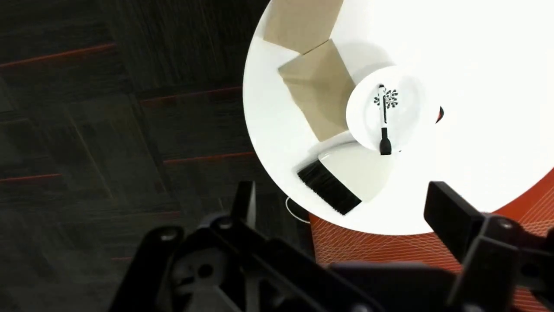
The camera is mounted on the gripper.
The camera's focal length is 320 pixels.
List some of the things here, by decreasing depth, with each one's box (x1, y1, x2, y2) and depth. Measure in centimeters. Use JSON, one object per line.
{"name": "orange chair", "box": [310, 169, 554, 312], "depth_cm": 87.4}
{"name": "brown paper napkin", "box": [279, 39, 355, 142], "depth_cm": 55.9}
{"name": "white bowl", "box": [346, 65, 439, 153], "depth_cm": 55.0}
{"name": "black and white marker", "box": [377, 84, 392, 155], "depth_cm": 53.1}
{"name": "brown paper napkin", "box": [264, 0, 343, 54], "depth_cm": 52.0}

